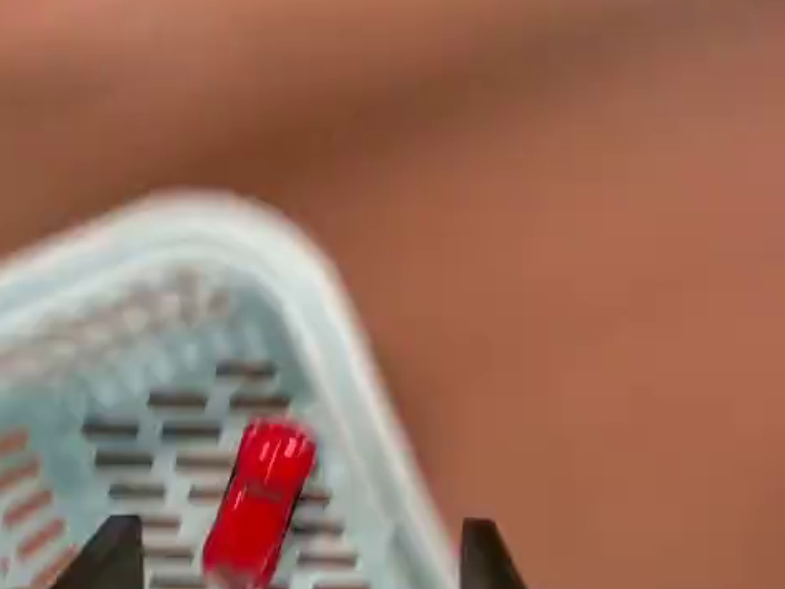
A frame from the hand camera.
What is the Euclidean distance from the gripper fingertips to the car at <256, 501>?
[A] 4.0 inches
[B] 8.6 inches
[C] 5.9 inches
B
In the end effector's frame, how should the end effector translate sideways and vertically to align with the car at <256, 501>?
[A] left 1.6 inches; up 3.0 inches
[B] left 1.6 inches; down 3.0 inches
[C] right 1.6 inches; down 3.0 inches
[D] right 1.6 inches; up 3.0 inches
B
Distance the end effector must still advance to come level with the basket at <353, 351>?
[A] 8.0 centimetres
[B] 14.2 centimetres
A
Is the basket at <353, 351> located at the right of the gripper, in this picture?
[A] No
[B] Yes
B
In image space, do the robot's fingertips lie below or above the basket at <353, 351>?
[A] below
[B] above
A
